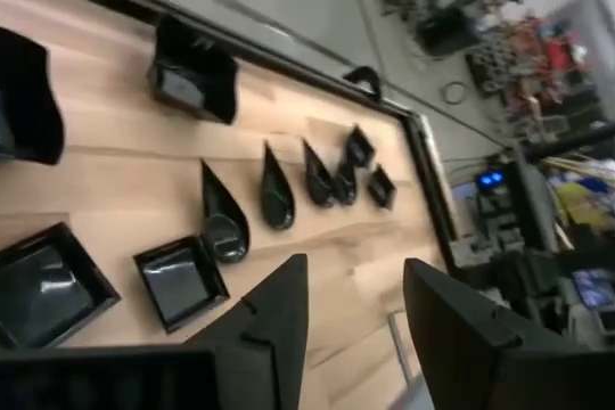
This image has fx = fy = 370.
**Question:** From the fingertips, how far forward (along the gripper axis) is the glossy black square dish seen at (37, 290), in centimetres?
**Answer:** Approximately 7.3 centimetres

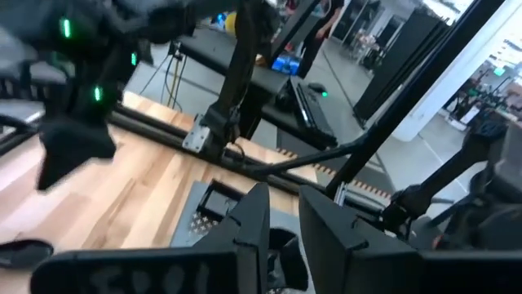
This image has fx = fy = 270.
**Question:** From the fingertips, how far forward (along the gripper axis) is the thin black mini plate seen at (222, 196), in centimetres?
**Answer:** Approximately 26.9 centimetres

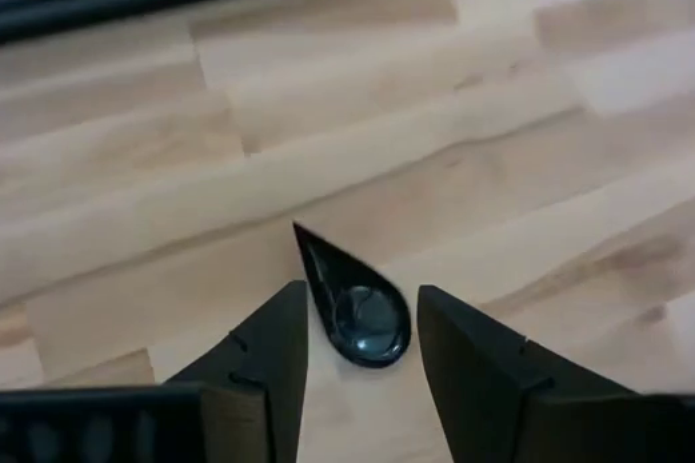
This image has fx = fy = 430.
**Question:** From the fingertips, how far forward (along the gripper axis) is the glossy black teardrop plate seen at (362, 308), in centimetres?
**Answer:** Approximately 11.7 centimetres

